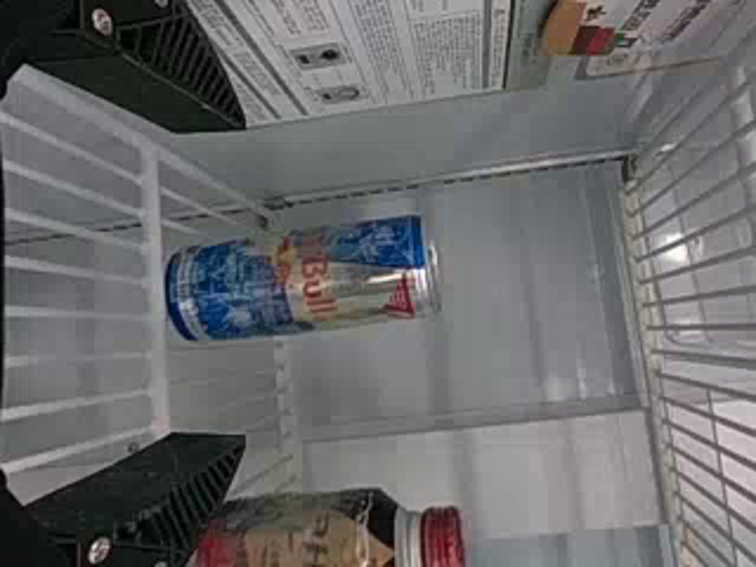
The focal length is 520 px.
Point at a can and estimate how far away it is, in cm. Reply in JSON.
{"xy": [346, 277], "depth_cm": 24.2}
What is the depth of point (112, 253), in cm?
42.7
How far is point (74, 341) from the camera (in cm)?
42.3
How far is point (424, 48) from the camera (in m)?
0.215
